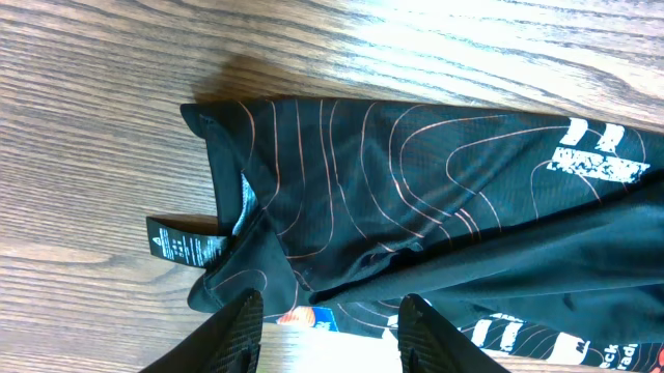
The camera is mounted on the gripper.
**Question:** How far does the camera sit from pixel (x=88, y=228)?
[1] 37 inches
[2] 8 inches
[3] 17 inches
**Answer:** 2

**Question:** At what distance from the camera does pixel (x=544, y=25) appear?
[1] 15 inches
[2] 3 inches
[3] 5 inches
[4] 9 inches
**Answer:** 3

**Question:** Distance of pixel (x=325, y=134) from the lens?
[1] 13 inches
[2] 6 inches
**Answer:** 2

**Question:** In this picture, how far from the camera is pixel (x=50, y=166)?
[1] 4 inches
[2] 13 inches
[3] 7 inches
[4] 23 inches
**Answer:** 3

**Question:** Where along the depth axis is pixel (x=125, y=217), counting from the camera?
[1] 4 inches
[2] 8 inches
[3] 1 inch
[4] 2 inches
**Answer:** 2

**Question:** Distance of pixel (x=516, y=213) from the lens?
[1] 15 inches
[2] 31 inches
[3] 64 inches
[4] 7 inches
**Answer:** 4

